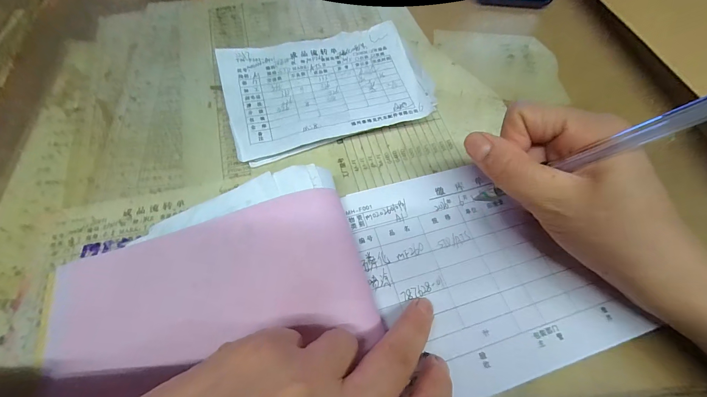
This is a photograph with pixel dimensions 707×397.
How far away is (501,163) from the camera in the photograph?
163mm

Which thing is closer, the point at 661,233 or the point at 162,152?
the point at 661,233

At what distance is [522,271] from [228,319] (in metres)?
0.18

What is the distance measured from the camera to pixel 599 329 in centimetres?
16.9

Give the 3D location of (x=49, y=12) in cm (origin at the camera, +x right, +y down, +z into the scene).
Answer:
(-27.7, -16.9, 27.4)

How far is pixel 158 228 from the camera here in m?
0.18

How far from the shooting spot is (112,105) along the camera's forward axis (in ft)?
0.78

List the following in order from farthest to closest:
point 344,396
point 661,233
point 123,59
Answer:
point 123,59, point 661,233, point 344,396

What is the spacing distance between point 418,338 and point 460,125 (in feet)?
0.55

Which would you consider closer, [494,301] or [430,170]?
[494,301]

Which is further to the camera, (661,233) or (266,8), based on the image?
(266,8)

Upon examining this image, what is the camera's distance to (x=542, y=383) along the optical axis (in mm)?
166

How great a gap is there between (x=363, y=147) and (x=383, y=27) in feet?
0.40

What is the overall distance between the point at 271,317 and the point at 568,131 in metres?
0.18

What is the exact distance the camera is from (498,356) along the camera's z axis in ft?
0.53

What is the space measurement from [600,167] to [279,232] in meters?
0.17

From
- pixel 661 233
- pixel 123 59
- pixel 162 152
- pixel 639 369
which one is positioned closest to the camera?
pixel 661 233

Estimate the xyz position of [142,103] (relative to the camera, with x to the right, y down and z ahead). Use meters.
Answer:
(-0.166, -0.075, 0.237)

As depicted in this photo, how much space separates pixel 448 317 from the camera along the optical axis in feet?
0.57

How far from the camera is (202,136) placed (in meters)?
0.23

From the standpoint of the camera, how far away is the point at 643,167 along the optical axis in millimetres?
144

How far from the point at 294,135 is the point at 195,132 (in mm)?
77

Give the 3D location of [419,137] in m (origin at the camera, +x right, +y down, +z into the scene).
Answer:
(0.051, -0.047, 0.233)
